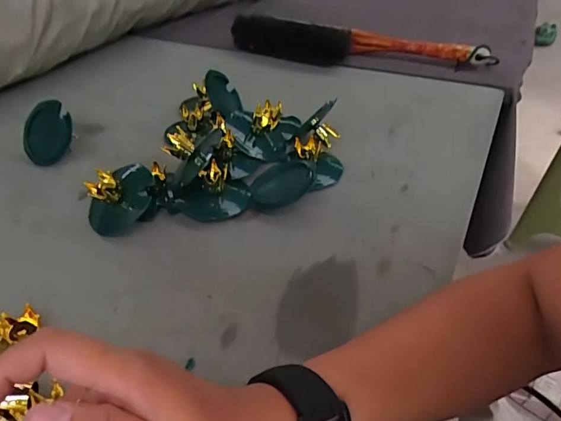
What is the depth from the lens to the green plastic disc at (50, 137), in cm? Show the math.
Edges: (47, 100), (47, 166)
Physical size across the line of sight ≈ 7.8 cm
Size in the image = 166 - 100 = 66 px
Focal length ≈ 460 px
Distance = focal length · physical size / size in the image = 460 · 7.8 / 66 = 54.4 cm
